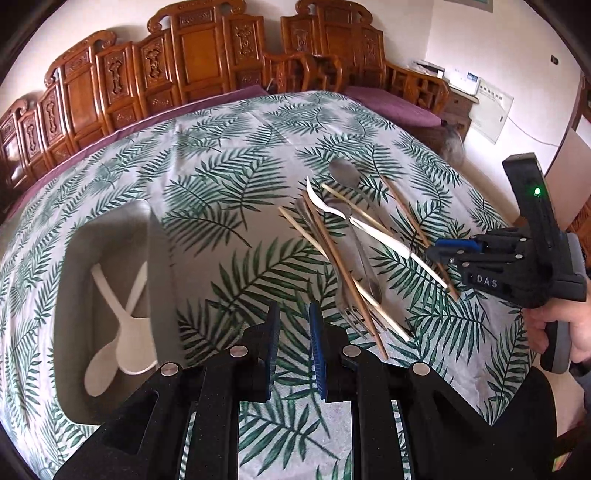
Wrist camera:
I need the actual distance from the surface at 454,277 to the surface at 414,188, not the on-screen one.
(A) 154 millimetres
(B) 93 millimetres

(A) 154 millimetres

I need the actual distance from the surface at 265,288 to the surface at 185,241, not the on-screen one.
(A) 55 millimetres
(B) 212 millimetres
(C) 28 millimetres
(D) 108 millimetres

(D) 108 millimetres

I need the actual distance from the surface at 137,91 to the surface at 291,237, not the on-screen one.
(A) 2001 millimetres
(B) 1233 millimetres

(B) 1233 millimetres

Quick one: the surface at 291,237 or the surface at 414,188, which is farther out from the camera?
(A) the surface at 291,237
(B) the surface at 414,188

(B) the surface at 414,188

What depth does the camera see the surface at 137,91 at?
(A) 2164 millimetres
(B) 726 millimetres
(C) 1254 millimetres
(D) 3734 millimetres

(B) 726 millimetres

